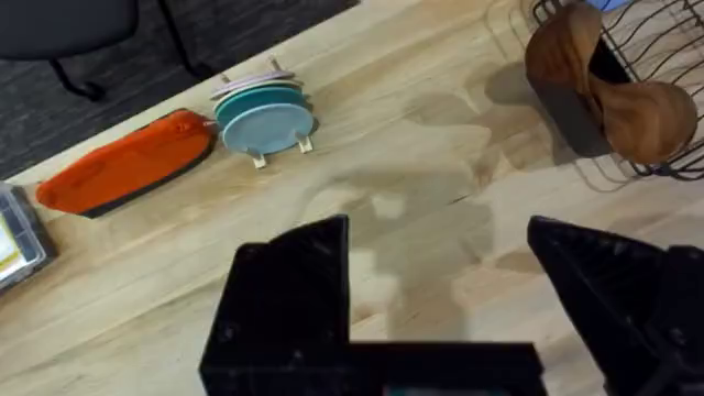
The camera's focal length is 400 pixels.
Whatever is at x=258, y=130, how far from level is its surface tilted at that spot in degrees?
78 deg
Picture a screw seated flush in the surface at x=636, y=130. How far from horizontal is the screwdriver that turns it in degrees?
28 deg
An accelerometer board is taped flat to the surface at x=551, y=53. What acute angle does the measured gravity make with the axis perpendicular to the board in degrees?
52 deg
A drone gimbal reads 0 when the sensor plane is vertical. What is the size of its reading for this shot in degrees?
83 deg
